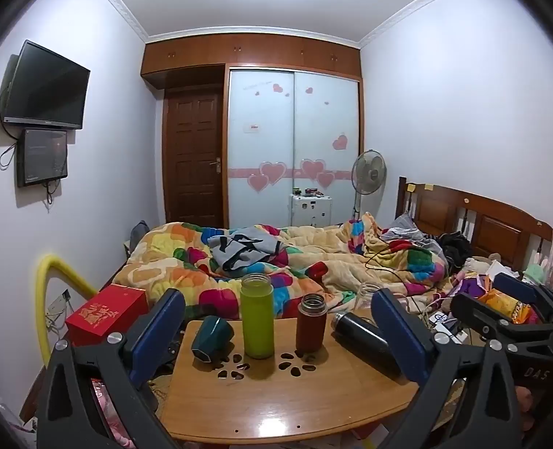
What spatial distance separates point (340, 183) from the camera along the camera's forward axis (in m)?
2.491

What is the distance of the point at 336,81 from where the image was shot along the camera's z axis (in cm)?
215.9

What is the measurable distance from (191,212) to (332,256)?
2.425m

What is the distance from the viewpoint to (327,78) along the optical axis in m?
2.141

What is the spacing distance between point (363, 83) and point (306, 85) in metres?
0.729

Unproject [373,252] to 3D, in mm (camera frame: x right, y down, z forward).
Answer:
(484, 137, 1040)

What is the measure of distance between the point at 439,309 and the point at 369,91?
91.88 inches

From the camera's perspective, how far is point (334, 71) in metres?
2.096

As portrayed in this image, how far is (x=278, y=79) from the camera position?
6.891 feet

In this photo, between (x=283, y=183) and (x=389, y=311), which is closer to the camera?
(x=389, y=311)

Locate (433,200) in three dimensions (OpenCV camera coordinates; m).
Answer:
(1.148, -0.175, 1.339)

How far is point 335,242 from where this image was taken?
4.075 ft

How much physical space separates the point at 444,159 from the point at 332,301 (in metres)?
1.308

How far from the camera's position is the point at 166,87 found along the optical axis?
7.798 ft

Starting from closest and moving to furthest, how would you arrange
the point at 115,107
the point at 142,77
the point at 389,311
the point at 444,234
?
the point at 389,311 → the point at 444,234 → the point at 115,107 → the point at 142,77

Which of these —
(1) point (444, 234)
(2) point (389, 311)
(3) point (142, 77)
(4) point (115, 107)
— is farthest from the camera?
(3) point (142, 77)

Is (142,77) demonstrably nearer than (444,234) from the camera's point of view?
No

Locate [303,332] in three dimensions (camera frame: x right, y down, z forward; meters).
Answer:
(0.054, 0.219, 0.415)

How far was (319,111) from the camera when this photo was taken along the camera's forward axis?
2.249 meters

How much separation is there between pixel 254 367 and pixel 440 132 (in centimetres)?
175.6

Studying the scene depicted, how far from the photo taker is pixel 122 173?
70.77 inches

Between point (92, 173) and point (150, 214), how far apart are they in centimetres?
134.4

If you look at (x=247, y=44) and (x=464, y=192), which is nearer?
(x=464, y=192)
